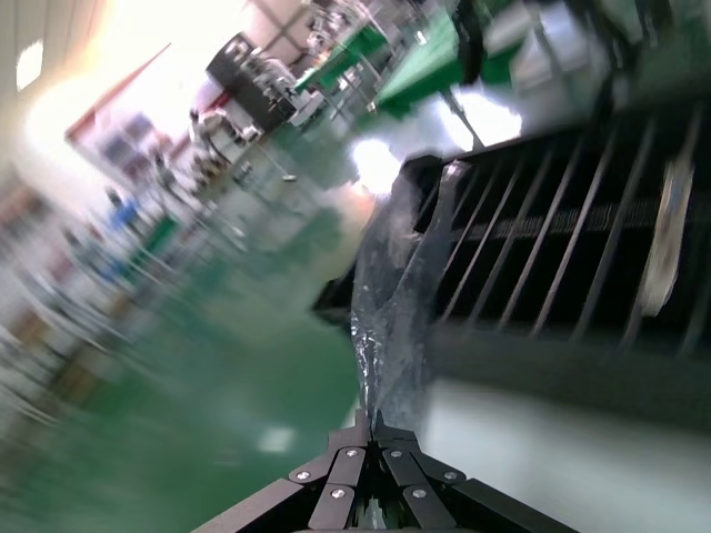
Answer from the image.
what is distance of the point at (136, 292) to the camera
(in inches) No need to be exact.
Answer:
Roughly 245 in from the viewpoint.
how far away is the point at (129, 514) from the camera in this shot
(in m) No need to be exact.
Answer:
Approximately 2.67 m.
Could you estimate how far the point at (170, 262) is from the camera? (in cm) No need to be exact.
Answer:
The point at (170, 262) sits about 638 cm away.
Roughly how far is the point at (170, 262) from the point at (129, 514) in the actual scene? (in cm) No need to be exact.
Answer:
Roughly 424 cm.
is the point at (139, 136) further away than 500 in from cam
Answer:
No.
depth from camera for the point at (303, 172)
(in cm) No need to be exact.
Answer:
494 cm or so.
